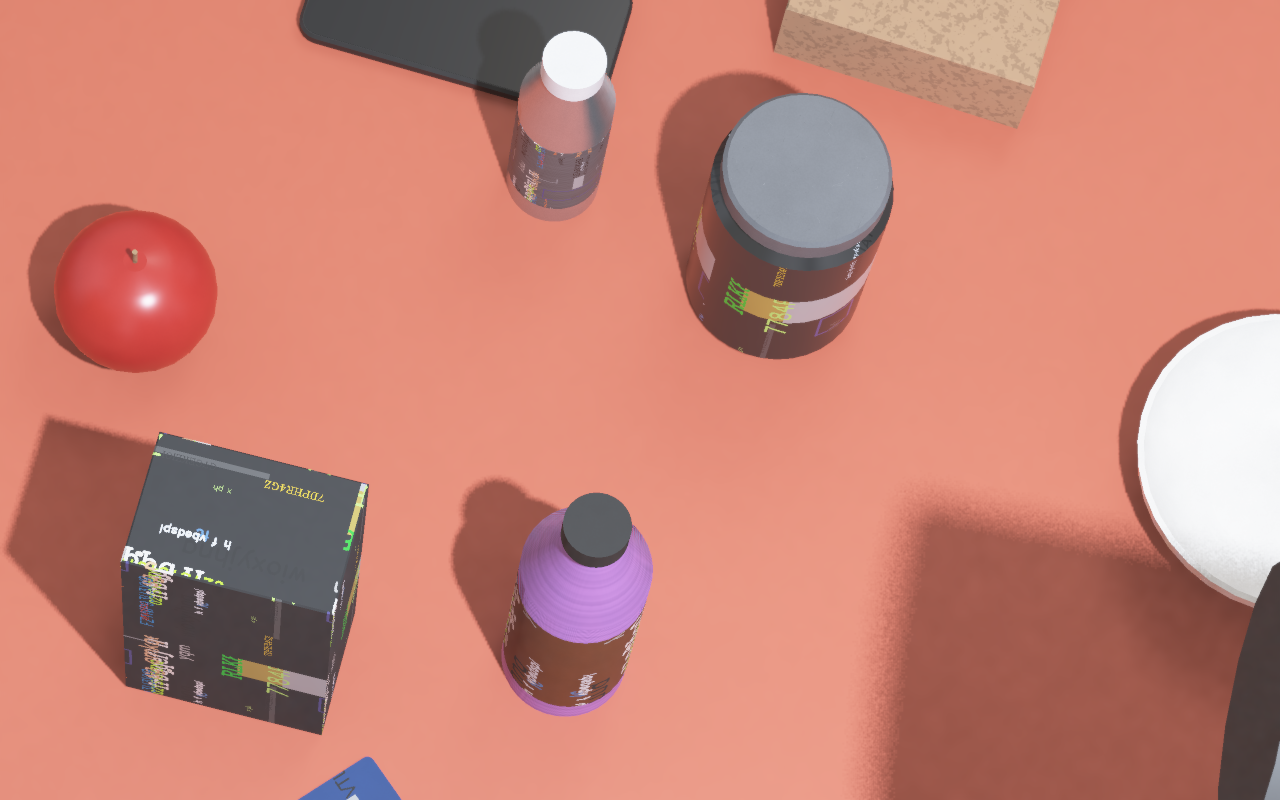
point-to-point distance the box at (241,582)–the jar at (789,226): 1.0 feet
estimated depth of the box at (241,582): 5.9 feet
the bottle at (576,606) distance from viewpoint: 6.1 feet
depth at the jar at (789,226): 6.3 feet
true distance the spot at pixel (457,261) to the spot at pixel (694,495): 0.5 feet
